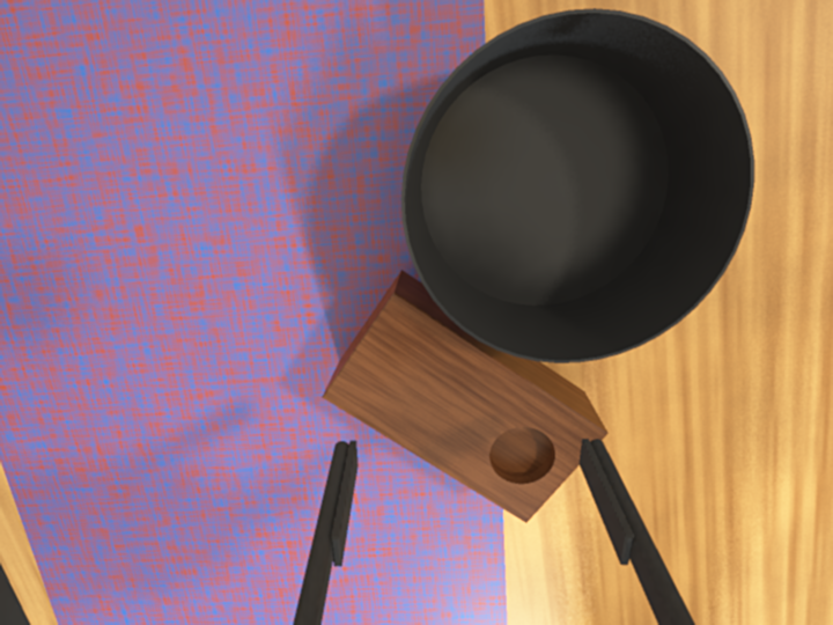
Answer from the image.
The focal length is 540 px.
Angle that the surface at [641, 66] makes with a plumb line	4 deg
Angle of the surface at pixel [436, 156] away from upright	90 deg
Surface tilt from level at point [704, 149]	87 deg
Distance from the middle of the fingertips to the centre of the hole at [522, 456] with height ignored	3.4 cm
